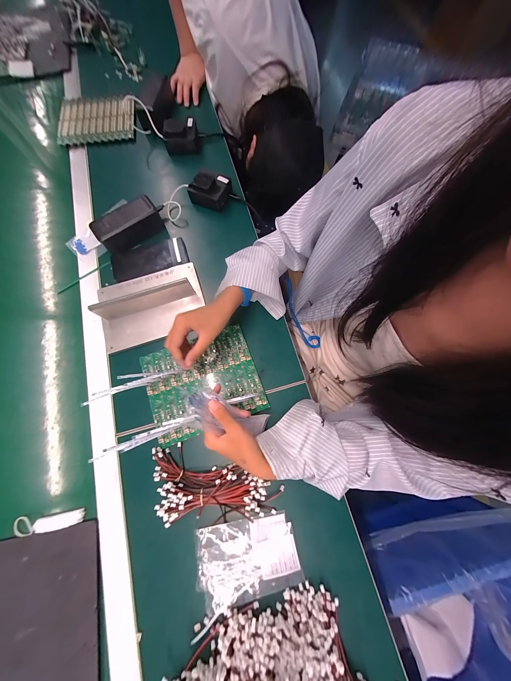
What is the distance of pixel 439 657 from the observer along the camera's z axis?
0.55 m

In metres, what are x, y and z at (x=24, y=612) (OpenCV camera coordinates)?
(-0.329, 0.388, 0.306)

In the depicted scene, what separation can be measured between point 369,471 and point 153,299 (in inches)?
17.51

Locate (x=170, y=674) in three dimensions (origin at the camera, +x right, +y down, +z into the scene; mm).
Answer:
(-113, 445, 286)

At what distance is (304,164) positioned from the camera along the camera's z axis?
0.54 metres

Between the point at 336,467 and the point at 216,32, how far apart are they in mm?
824

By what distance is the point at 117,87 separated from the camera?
581 millimetres

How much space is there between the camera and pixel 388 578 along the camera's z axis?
0.46m

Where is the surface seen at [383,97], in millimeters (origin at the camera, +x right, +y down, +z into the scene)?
(527, -998, 881)

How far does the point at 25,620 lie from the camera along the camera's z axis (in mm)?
304

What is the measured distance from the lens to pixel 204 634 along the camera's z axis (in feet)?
0.97

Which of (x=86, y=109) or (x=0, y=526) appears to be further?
(x=0, y=526)

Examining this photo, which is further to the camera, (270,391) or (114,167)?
(114,167)

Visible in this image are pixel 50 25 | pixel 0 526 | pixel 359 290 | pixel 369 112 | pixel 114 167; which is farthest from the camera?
pixel 0 526

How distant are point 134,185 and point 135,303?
379 mm

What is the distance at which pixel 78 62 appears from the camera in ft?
1.94

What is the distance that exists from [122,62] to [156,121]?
0.904 ft

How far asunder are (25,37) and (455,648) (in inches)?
77.73

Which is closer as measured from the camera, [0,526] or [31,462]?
[0,526]

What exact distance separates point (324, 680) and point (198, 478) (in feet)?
0.87

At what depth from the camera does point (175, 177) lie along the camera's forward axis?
52.3 cm

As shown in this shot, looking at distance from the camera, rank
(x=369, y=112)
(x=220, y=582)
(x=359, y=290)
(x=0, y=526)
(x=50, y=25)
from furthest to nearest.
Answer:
1. (x=0, y=526)
2. (x=369, y=112)
3. (x=50, y=25)
4. (x=220, y=582)
5. (x=359, y=290)

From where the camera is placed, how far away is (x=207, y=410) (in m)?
0.29
